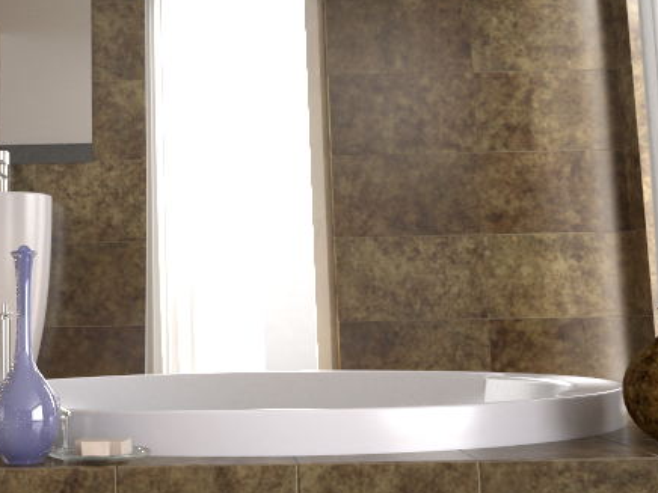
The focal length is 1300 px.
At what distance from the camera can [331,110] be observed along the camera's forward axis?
5.77m

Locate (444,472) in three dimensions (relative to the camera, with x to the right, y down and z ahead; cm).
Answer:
(20, 41, 251)

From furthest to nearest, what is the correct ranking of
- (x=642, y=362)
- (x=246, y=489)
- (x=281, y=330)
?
(x=281, y=330) > (x=642, y=362) > (x=246, y=489)

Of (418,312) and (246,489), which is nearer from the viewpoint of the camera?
(246,489)

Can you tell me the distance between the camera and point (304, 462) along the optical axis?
250cm

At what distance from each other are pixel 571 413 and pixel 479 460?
0.45 metres

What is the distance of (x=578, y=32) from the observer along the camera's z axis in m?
5.88

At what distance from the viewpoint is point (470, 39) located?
584cm

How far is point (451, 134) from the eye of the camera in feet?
19.1

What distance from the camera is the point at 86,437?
2574 mm

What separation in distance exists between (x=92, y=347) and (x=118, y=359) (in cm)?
12

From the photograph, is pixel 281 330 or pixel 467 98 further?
pixel 281 330

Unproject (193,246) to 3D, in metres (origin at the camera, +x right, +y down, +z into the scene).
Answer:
(-0.59, 0.00, 5.67)

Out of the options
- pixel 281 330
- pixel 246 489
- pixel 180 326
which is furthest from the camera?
pixel 281 330

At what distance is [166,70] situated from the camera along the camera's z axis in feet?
18.6

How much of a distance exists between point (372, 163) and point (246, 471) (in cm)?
340

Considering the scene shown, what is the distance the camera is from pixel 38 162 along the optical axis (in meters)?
5.63

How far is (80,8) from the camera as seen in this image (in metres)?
5.68

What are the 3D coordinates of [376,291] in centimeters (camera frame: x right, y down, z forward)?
(20, 19, 574)

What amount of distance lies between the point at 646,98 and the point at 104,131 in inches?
89.3

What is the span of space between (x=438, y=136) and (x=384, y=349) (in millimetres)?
950

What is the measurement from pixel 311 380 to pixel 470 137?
74.0 inches

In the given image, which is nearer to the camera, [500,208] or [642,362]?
[642,362]
